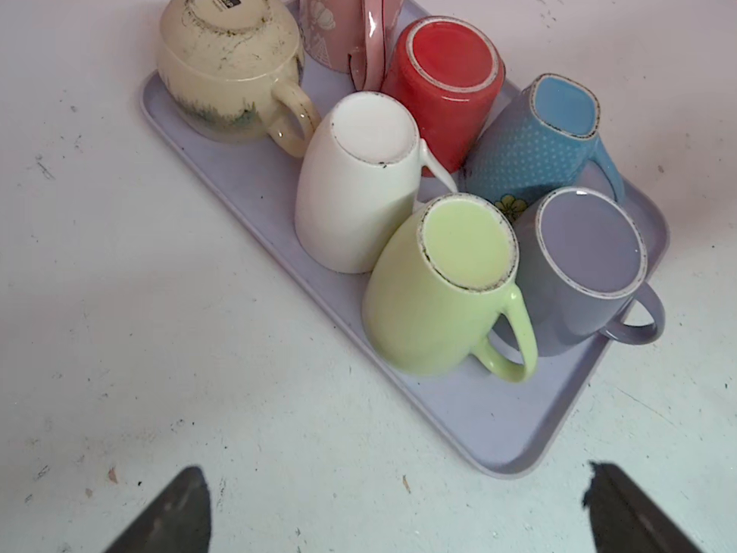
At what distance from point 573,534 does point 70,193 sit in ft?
1.27

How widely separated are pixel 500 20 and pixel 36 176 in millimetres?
437

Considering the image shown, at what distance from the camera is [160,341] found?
0.33 metres

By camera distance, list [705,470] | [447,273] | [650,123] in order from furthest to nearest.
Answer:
[650,123] > [705,470] > [447,273]

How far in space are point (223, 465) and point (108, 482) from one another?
0.194ft

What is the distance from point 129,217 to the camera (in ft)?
1.17

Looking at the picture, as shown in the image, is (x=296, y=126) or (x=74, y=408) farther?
(x=296, y=126)

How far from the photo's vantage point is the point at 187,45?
317mm

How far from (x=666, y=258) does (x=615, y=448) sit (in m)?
0.16

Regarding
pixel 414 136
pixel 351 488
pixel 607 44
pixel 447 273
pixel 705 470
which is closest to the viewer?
pixel 447 273

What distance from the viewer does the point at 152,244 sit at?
0.35 metres

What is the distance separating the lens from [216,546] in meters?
0.30

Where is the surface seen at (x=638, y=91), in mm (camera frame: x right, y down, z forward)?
(282, -181, 495)

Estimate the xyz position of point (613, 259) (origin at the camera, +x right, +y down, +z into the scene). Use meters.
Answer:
(0.151, -0.011, 0.303)

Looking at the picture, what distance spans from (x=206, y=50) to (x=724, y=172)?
1.575 ft

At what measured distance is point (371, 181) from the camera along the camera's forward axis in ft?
0.94

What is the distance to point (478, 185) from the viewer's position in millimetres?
380

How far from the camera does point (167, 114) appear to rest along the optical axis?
38.9cm

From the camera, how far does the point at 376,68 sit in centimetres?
38.1

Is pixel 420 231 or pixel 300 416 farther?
pixel 300 416

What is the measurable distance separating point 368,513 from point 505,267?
0.16 meters

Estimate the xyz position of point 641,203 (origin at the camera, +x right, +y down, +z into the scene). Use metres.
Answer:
(0.243, -0.062, 0.431)

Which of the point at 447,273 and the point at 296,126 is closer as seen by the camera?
the point at 447,273
